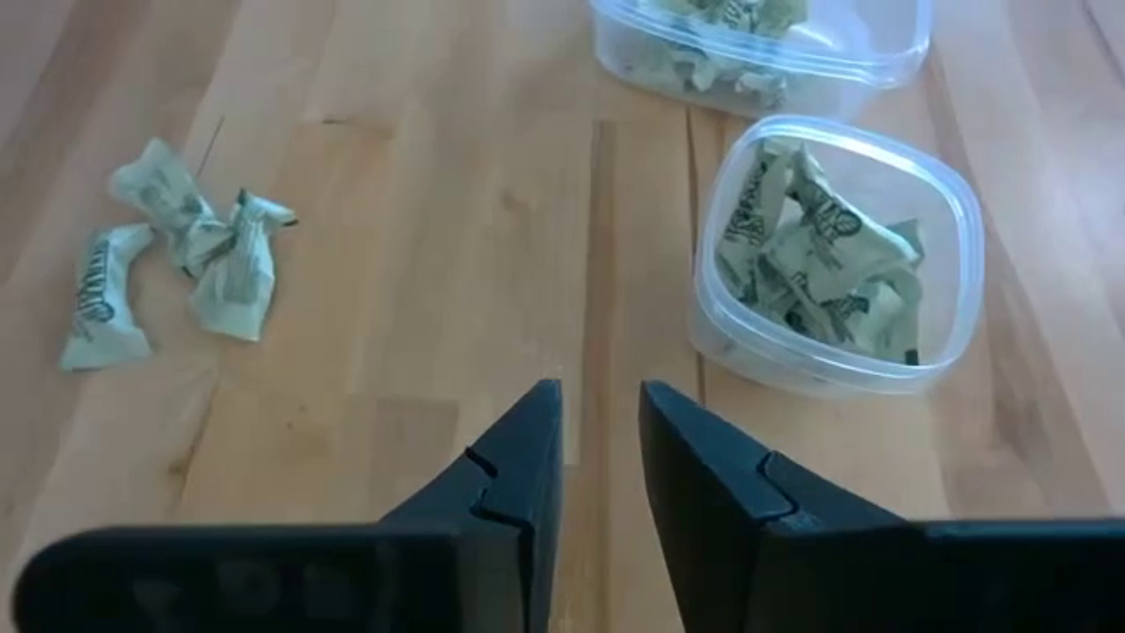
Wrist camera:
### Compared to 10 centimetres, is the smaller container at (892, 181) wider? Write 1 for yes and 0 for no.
0

